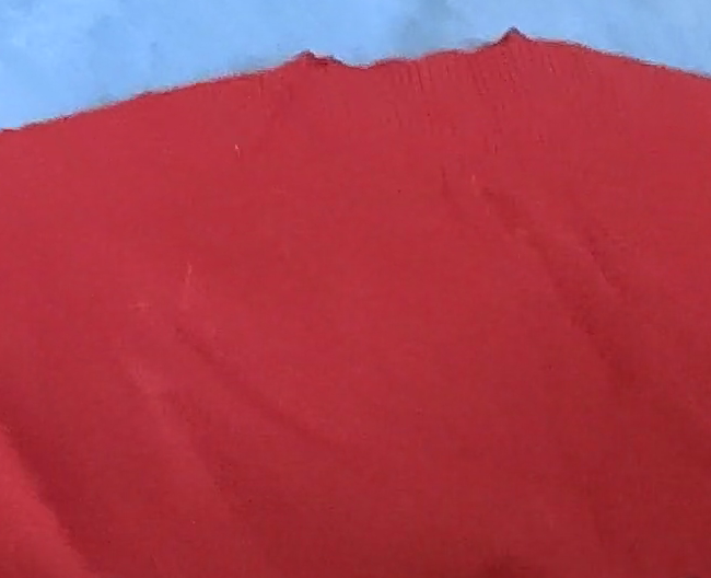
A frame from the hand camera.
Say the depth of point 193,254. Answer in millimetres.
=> 241 millimetres
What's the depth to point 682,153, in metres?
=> 0.273 metres
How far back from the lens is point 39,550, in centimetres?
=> 18.0 centimetres
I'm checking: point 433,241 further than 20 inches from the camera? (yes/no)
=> no
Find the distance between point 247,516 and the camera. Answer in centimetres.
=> 18.6 centimetres
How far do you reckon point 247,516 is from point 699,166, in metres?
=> 0.195 metres
